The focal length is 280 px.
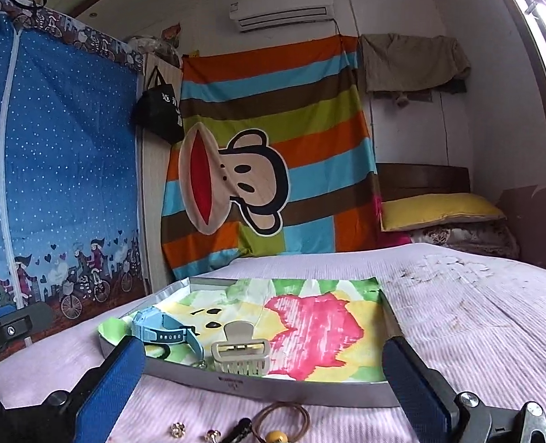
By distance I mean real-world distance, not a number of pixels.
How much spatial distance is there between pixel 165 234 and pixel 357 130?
1.290 m

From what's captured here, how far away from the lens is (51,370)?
211 millimetres

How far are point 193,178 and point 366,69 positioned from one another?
1343mm

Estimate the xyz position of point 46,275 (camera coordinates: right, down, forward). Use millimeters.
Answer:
(-773, 158, 717)

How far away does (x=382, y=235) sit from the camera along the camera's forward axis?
49.56 inches

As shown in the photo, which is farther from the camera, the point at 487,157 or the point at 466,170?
the point at 466,170

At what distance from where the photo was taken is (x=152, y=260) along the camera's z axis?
146.1cm

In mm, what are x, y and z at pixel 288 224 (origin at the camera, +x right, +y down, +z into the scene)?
(91, 14, 1631)

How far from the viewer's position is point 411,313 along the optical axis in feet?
1.184

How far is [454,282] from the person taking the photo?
0.406 meters

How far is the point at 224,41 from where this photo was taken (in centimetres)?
197.6

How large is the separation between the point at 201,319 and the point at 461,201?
132.9 cm

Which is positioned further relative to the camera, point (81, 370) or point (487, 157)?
point (487, 157)

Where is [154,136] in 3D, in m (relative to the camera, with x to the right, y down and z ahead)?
(-0.673, -0.513, 1.482)

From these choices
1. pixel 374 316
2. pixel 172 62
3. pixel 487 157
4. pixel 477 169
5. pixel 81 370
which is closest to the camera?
pixel 81 370

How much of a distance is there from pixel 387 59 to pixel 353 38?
1.051 feet

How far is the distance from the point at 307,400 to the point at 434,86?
1.989 metres

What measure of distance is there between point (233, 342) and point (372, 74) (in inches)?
74.26

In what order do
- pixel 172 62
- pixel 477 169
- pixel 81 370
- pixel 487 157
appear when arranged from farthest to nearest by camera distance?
pixel 172 62 → pixel 477 169 → pixel 487 157 → pixel 81 370

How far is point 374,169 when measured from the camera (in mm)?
1484

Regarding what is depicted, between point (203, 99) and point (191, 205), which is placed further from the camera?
point (203, 99)

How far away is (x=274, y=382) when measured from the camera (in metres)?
0.213

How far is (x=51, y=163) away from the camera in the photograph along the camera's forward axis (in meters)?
0.780
